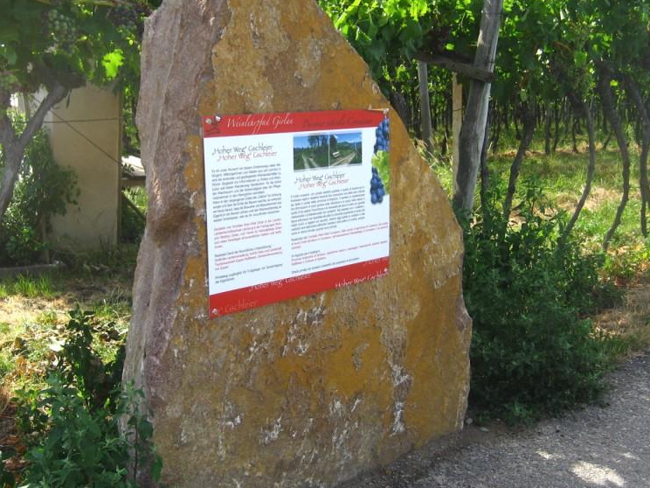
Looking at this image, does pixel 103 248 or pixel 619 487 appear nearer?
pixel 619 487

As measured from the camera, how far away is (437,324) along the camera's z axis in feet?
13.2

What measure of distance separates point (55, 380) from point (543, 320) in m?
2.81

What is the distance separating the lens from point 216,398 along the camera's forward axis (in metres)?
3.10

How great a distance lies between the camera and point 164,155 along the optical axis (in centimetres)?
294

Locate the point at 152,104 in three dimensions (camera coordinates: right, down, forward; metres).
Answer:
(-0.69, -0.56, 3.24)

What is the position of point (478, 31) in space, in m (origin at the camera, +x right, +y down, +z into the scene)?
(1.10, -1.53, 5.87)

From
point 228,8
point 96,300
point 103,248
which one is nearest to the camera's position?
point 228,8

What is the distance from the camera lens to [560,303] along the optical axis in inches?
185

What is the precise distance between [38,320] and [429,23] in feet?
11.4

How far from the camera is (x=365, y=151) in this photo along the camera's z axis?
3.60m

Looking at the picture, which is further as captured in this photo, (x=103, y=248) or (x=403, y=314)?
(x=103, y=248)

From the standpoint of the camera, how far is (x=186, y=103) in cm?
291

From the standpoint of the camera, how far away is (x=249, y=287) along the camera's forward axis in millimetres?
3150

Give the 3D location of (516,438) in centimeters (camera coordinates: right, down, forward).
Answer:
(99, 101, 420)

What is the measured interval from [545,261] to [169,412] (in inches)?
111

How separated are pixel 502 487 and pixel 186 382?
162cm

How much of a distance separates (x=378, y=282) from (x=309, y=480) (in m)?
0.93

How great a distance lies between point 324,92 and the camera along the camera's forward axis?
11.0 feet

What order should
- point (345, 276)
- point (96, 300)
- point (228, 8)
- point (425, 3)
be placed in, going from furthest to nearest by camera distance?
point (96, 300) → point (425, 3) → point (345, 276) → point (228, 8)

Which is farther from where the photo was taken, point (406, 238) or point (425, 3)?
point (425, 3)

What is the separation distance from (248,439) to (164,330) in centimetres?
63

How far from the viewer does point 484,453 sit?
404 cm
